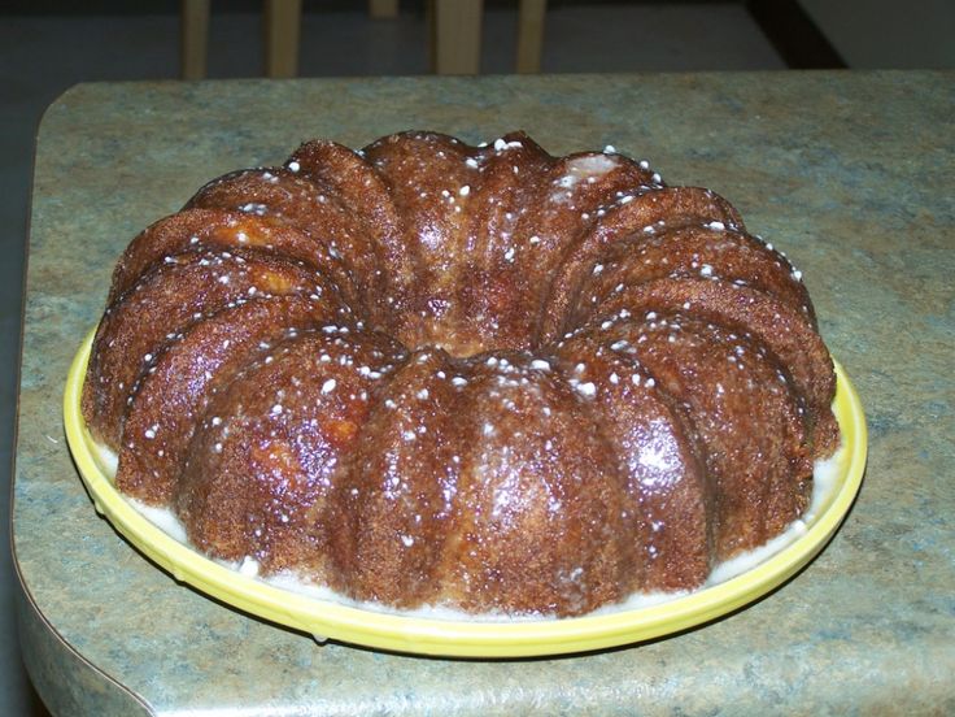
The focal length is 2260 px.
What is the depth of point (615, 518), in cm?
75.5
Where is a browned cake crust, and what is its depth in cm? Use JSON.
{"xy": [462, 377], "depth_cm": 77.1}
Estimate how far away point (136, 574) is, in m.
0.798
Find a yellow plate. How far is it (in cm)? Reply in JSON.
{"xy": [466, 633], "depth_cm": 72.6}
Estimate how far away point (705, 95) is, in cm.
114.6
